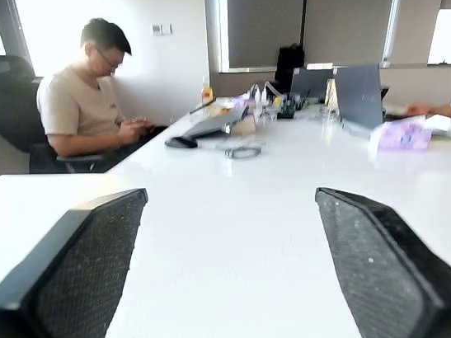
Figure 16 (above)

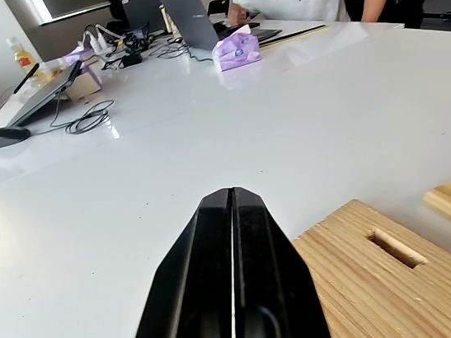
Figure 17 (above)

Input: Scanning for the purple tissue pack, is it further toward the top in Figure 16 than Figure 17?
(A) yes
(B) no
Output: (B) no
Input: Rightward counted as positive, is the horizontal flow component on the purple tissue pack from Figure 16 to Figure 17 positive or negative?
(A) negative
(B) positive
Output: (A) negative
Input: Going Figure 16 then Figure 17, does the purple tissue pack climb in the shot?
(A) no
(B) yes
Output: (B) yes
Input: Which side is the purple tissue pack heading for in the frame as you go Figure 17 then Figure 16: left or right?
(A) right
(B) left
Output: (A) right
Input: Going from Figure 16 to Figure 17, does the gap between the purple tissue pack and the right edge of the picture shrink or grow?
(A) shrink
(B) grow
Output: (B) grow
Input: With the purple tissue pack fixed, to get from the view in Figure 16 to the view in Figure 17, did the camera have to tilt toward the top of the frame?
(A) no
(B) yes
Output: (A) no
